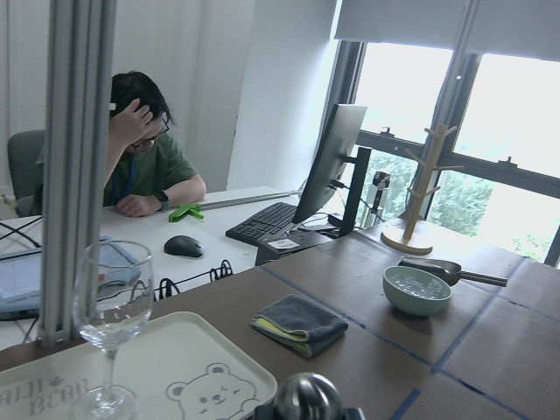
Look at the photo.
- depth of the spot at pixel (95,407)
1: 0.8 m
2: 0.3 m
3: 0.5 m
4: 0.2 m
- 3
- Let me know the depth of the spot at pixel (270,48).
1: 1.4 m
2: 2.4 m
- 2
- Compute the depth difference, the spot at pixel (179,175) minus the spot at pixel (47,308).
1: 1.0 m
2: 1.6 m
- 1
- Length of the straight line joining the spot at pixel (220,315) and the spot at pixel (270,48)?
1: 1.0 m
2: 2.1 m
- 2
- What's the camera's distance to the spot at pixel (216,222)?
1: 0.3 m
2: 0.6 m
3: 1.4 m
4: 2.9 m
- 3
